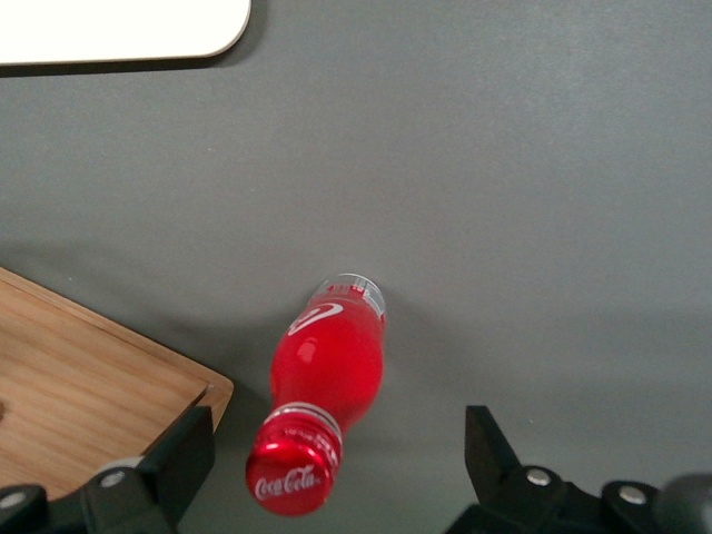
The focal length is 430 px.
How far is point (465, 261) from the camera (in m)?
0.308
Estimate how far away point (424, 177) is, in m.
0.298
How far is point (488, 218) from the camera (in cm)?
30.2
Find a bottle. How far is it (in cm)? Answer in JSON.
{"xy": [327, 364], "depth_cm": 17.0}
